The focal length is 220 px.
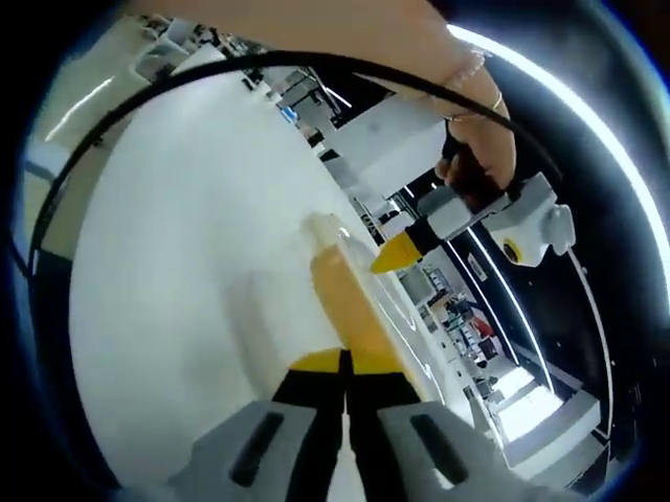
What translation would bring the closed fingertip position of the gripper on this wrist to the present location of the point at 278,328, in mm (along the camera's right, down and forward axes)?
(-88, 28, 98)

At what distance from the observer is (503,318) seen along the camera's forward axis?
162.74 inches

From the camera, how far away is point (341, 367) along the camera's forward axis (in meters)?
0.090

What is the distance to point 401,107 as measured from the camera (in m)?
2.899

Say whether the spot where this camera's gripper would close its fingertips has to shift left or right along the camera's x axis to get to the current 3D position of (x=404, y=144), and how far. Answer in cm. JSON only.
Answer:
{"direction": "right", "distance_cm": 79.8}

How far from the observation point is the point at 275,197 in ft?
1.485

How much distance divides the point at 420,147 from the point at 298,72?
13.831 feet

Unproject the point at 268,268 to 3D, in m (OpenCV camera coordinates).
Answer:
(-0.106, 0.020, 0.280)

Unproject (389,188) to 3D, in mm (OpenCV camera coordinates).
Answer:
(712, -1098, 3572)

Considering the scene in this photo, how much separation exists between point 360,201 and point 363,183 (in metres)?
0.324

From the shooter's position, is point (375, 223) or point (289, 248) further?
point (375, 223)

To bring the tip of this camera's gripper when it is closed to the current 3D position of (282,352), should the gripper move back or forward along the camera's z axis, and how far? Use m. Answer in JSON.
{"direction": "forward", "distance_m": 0.077}

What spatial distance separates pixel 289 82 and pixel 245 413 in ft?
21.550

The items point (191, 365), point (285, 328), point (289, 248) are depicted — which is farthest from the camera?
point (289, 248)

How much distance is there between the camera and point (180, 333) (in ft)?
0.394

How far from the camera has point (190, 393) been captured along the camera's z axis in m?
0.096

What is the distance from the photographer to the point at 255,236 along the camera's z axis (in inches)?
11.69

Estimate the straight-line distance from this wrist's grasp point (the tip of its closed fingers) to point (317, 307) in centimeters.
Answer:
21.3

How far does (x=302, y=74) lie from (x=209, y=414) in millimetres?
6611

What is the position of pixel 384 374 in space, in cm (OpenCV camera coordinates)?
(1.6, 5.3, 8.4)

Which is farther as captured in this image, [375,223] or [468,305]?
[468,305]

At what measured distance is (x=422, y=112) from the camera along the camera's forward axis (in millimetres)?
2741

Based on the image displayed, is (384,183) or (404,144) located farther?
(384,183)

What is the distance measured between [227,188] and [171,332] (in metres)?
0.247

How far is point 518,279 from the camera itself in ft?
11.283

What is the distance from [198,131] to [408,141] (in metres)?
3.068

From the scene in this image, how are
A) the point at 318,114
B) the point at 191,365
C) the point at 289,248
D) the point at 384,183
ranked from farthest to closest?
the point at 318,114, the point at 384,183, the point at 289,248, the point at 191,365
